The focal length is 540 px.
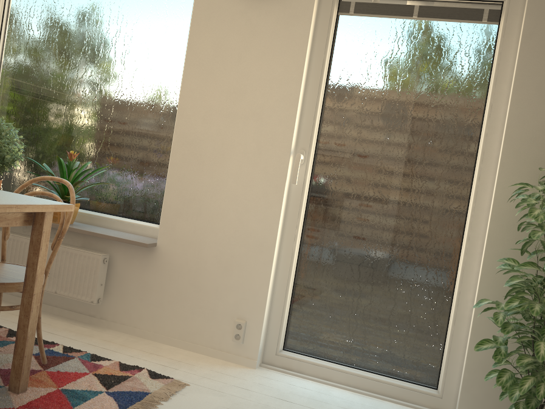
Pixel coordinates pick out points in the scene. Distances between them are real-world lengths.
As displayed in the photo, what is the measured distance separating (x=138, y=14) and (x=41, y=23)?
2.32 ft

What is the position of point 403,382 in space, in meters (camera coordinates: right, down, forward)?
(0.64, 0.87, 2.65)

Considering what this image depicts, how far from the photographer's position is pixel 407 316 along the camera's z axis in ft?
8.71

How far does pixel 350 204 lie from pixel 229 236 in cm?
65

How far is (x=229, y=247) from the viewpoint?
9.27ft

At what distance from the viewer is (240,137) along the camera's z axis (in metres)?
2.81

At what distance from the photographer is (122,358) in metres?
2.64

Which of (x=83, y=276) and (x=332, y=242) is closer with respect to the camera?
(x=332, y=242)

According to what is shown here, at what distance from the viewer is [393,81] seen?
2680 mm

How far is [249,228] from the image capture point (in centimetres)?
279

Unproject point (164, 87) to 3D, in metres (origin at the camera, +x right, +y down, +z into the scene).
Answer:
(-0.63, -0.68, 3.14)

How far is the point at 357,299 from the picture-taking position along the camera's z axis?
2734 mm

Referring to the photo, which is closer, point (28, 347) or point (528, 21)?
point (28, 347)

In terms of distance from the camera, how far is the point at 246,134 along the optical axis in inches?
110

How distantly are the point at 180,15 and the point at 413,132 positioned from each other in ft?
4.95

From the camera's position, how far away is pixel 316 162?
280cm

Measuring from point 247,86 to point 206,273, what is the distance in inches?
39.5

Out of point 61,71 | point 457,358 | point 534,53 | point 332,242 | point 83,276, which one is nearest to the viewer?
point 534,53

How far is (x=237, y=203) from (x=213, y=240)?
0.78ft

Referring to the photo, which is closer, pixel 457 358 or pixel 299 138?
pixel 457 358

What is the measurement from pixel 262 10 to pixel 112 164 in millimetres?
1280

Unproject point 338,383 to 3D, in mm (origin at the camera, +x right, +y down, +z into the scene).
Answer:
(334, 900, 2727)

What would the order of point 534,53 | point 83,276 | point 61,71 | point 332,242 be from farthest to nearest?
point 61,71 > point 83,276 > point 332,242 > point 534,53
